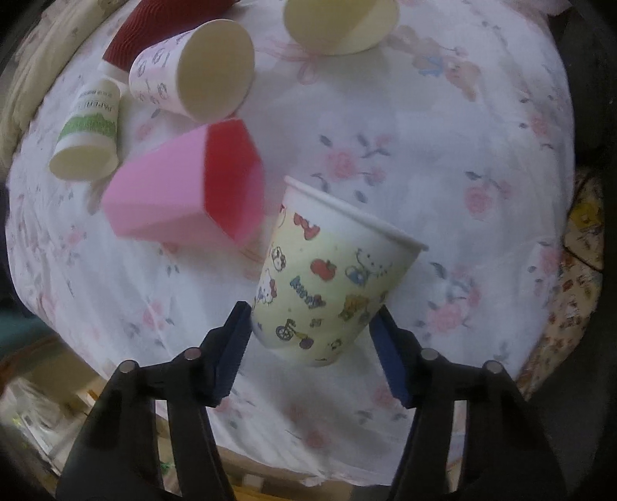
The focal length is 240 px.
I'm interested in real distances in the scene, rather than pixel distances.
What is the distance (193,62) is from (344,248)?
0.122 m

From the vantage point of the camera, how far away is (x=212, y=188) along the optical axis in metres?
0.087

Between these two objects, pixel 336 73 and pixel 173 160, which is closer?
pixel 173 160

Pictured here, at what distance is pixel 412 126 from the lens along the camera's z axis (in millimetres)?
130

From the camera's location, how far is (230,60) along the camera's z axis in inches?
4.23

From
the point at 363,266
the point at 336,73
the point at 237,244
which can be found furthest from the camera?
the point at 336,73

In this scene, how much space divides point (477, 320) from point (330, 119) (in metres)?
0.168

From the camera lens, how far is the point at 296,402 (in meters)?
0.142

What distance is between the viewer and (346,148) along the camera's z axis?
13.7 cm

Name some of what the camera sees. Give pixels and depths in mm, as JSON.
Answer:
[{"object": "pink cup", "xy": [181, 190], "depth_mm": 84}, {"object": "cartoon-print cup", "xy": [328, 285], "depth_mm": 82}]

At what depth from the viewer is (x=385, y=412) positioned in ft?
0.452

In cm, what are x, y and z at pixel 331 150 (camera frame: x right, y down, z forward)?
(1.3, -6.0, 13.8)

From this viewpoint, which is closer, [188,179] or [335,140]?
[188,179]

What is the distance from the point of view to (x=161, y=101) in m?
0.102

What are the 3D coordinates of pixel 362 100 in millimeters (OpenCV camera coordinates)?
(35, -97, 132)

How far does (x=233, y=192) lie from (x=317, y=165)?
6.0cm

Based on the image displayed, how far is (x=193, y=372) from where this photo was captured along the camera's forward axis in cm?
6.7

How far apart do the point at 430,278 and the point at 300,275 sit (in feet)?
0.312
